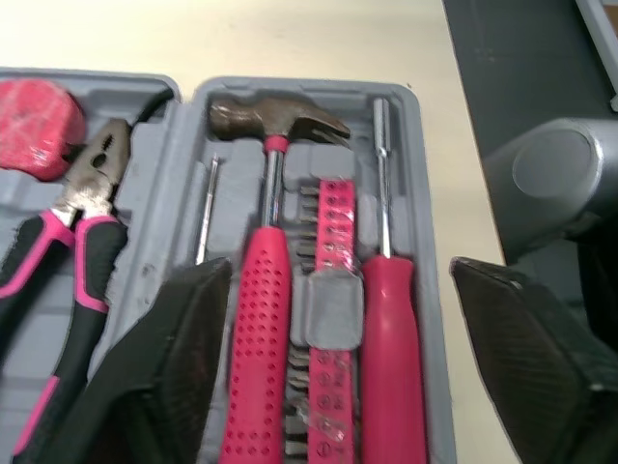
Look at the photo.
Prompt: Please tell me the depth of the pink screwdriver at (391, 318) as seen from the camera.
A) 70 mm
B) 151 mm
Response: B)

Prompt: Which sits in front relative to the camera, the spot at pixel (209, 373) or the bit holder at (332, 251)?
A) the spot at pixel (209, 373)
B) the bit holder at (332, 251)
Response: A)

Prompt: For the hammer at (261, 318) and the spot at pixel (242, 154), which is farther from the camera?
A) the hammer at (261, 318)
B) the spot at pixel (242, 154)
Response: B)

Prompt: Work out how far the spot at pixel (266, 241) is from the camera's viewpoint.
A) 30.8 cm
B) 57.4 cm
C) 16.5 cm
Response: C)

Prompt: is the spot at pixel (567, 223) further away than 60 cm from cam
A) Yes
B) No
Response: B)

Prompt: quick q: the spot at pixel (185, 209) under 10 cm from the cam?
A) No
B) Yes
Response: A)

